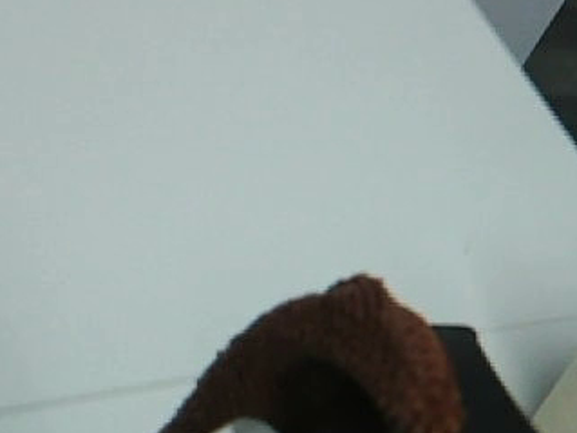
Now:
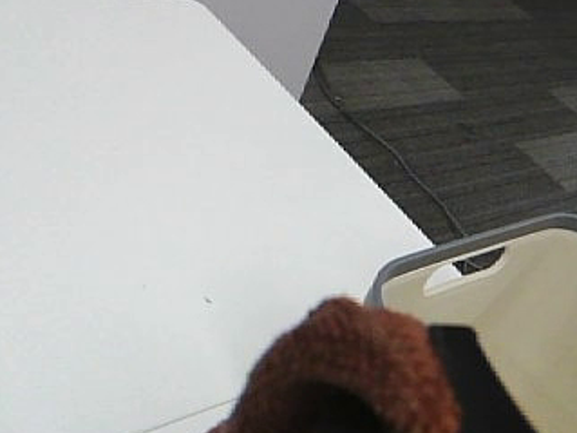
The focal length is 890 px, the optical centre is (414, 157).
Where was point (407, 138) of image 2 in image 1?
out of view
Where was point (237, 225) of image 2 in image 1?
[489, 193]
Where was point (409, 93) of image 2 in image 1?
out of view
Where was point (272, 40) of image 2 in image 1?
[503, 27]
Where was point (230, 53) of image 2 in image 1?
[484, 41]
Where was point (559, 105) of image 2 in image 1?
out of view
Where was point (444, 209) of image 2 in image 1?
out of view
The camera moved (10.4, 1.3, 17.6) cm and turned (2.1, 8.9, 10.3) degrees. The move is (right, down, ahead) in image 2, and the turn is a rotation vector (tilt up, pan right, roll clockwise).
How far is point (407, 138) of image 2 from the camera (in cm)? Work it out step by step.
In image 1: out of view, so can't triangulate
Depth ~ 275.1 cm
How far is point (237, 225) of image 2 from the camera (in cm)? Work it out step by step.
In image 1: (489, 193)
Lens distortion: small
Corrected for the turn = (489, 193) rotated by (-2.1, -8.9, -10.3) degrees = (359, 224)
Shift in x = 359 - 237 = 122 px
Pixels from centre = 359 - 414 = -55 px
Depth = (focal length * move right - pixels from centre * move ahead) / shift = (890 * 10.4 - (-55) * 17.6) / 122 = (9256 - (-968)) / 122 = 10224 / 122 = 83.8 cm
